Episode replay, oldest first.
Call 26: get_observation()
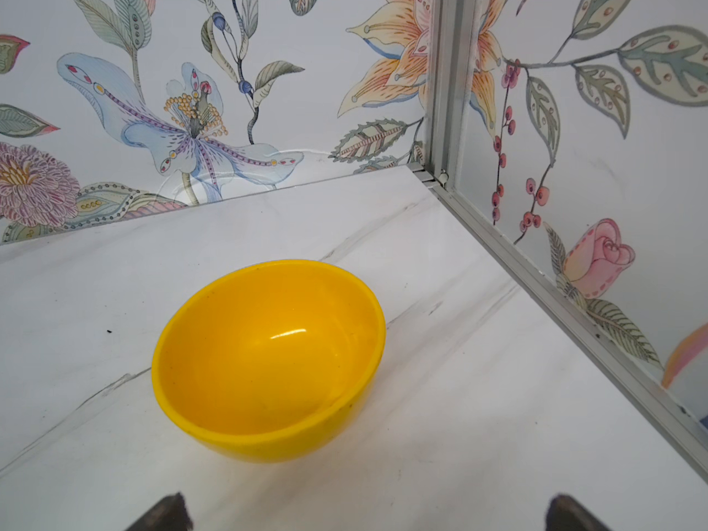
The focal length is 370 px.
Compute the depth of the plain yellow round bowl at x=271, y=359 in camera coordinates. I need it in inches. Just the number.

8.8

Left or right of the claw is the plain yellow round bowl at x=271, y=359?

left

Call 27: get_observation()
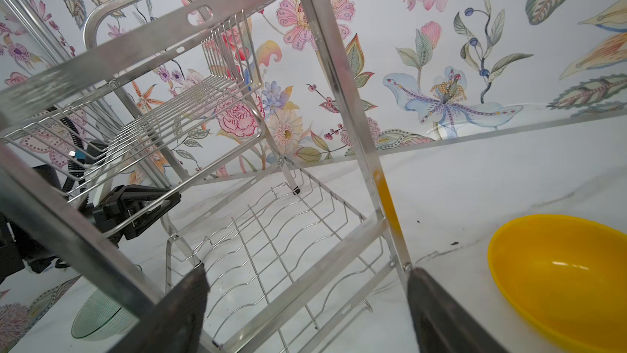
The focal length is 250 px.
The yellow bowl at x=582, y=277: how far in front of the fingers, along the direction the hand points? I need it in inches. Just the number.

3.4

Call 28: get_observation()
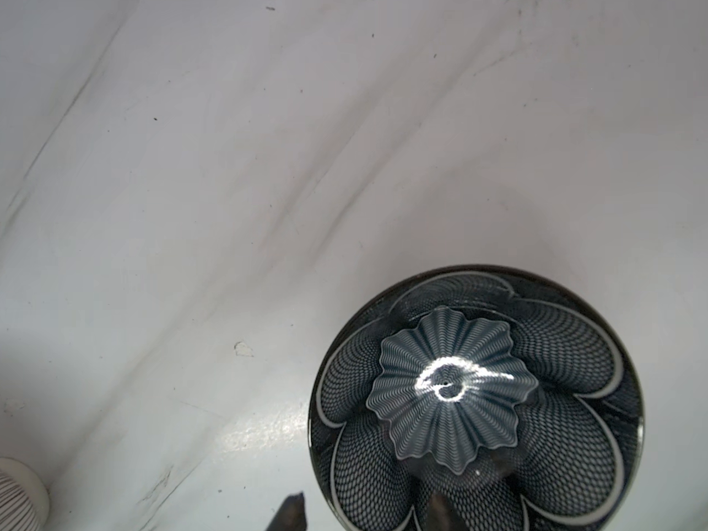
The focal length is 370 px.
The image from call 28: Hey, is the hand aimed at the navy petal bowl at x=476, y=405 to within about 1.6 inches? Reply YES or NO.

NO

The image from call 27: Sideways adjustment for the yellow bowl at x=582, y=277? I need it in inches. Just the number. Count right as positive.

+10.1

